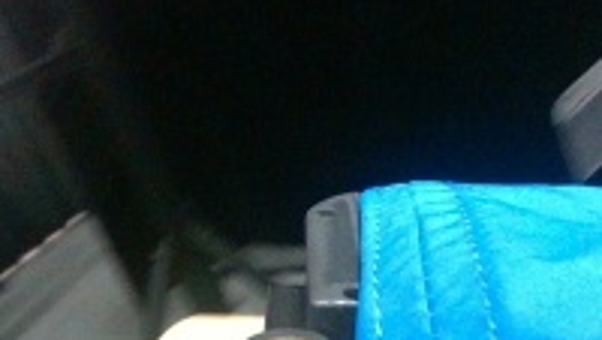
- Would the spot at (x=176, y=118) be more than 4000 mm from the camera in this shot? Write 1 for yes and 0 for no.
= 0
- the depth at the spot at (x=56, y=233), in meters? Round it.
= 2.56
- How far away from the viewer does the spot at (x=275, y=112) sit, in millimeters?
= 1467
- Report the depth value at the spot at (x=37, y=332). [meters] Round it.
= 1.97
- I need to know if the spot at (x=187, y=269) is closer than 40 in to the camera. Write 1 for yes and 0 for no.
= 0
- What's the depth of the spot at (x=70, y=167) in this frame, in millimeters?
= 1478
